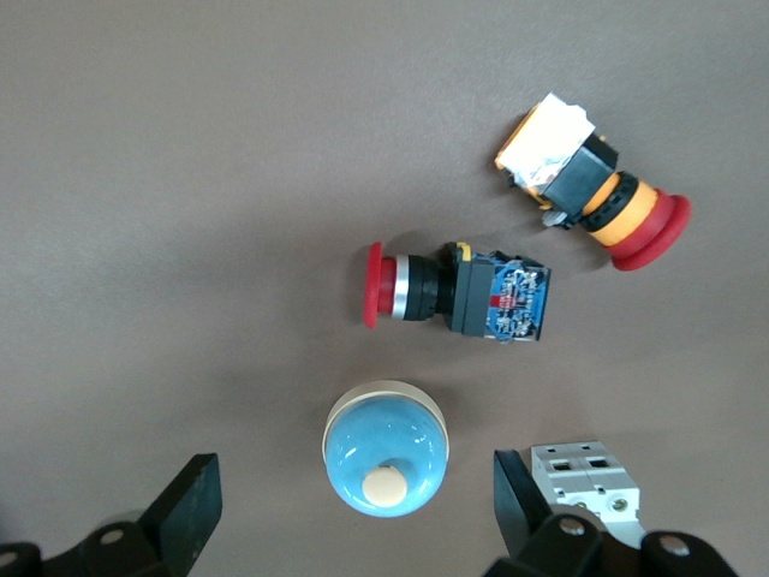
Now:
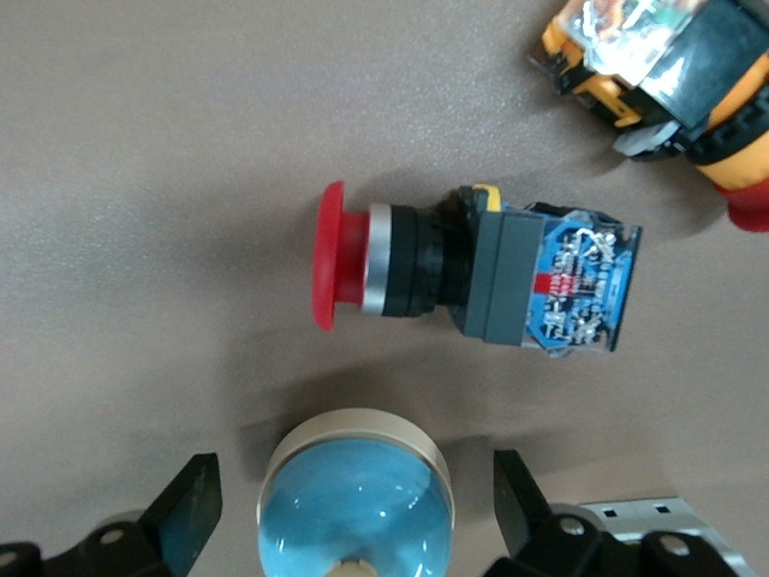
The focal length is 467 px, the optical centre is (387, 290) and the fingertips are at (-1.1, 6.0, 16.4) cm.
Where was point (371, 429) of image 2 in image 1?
[396, 392]
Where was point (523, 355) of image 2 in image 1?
[485, 342]
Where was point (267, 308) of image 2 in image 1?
[330, 315]
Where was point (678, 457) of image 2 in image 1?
[595, 413]
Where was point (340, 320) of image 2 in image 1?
[379, 322]
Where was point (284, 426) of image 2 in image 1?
[338, 391]
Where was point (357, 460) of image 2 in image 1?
[387, 409]
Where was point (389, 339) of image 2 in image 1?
[407, 335]
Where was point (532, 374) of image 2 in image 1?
[492, 354]
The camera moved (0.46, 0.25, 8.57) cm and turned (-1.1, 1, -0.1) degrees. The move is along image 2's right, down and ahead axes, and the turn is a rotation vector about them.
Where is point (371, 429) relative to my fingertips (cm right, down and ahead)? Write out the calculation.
In image 1: (396, 392)
Lens distortion: small
Without the rotation = (396, 392) rotated by (1.1, -1, 0.1) degrees = (388, 383)
Parallax in y = 383 - 429 = -46 px
Pixels from centre = 383 - 290 = 93 px
Depth = (focal length * move down - pixels from centre * move ahead) / parallax = (467 * 0.25 - 93 * 8.57) / (-46) = (116.75 - 797.01) / (-46) = -680.26 / (-46) = 14.8 cm
Right of the camera = (x - centre x) * depth / focal length = (371 - 387) * 14.8 / 467 = -0.5 cm
Down from the camera = (y - centre y) * depth / focal length = (429 - 290) * 14.8 / 467 = 4.4 cm
From the fingertips = (right, down, depth) - fingertips = (-0.5, 4.4, 14.8) - (-1.1, 6.0, 16.4) = (0.6, -1.6, -1.6) cm
Between the fingers? maybe
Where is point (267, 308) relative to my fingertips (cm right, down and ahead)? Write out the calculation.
In image 1: (330, 315)
Lens distortion: small
Without the rotation = (330, 315) rotated by (1.1, -1, 0.1) degrees = (322, 306)
Parallax in x = 322 - 267 = 55 px
Pixels from centre = 322 - 387 = -65 px
Depth = (focal length * move right - pixels from centre * move ahead) / parallax = (467 * 0.46 - (-65) * 8.57) / 55 = (214.82 - (-557.05)) / 55 = 771.87 / 55 = 14.0 cm
Right of the camera = (x - centre x) * depth / focal length = (267 - 387) * 14.0 / 467 = -3.6 cm
Down from the camera = (y - centre y) * depth / focal length = (308 - 290) * 14.0 / 467 = 0.5 cm
From the fingertips = (right, down, depth) - fingertips = (-3.6, 0.5, 14.0) - (-1.1, 6.0, 16.4) = (-2.5, -5.5, -2.4) cm
Between the fingers? no
